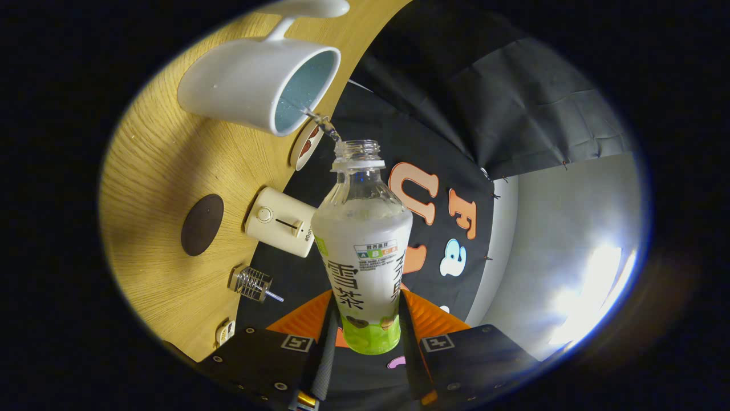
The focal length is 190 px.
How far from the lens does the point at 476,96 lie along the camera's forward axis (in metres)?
0.578

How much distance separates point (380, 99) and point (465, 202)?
30.84 inches

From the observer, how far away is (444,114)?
2.507 feet

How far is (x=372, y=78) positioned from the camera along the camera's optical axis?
0.646m

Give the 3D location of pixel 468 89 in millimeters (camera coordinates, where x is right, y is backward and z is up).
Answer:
(442, -562, 630)

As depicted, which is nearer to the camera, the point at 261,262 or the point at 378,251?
the point at 378,251

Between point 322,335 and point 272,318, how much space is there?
600 millimetres

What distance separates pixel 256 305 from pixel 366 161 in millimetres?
654

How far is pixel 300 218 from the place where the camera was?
0.304 m

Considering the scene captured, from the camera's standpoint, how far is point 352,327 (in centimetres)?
11.3

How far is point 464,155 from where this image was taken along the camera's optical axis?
3.331ft

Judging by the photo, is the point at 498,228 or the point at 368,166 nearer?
the point at 368,166

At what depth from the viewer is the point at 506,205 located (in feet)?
4.276

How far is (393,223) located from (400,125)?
907 mm

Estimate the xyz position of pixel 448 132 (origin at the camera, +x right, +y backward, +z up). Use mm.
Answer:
(435, -876, 507)

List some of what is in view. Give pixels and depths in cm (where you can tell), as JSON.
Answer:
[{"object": "dark round coaster", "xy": [202, 225]}, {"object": "bottle", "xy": [365, 251], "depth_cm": 8.3}, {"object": "white cup", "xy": [250, 83]}, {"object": "wooden table", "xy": [154, 188]}]

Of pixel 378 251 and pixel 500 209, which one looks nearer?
pixel 378 251

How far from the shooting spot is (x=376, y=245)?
8.2 centimetres
